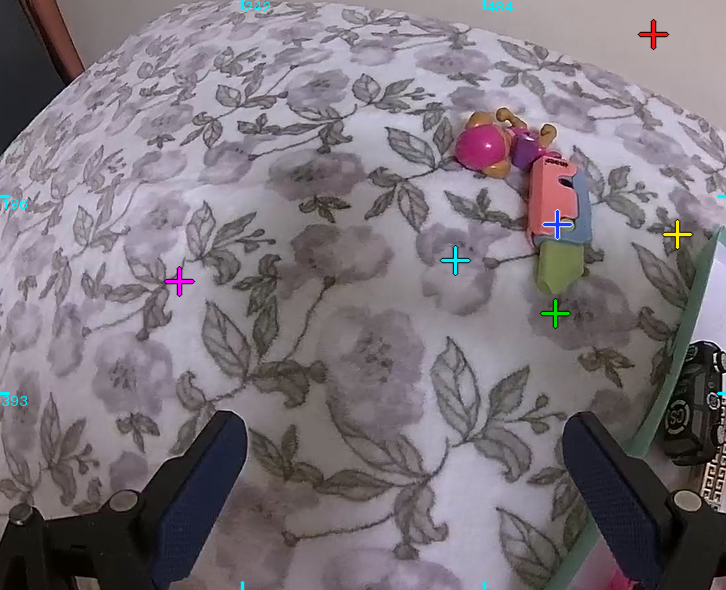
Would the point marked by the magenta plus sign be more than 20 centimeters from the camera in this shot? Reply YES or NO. YES
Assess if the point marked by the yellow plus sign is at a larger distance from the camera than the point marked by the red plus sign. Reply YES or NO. NO
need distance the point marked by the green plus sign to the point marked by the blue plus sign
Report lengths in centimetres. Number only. 5.7
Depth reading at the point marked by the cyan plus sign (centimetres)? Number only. 25.3
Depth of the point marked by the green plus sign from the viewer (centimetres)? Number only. 22.7
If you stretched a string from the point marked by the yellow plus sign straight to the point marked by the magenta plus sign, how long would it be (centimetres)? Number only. 37.1
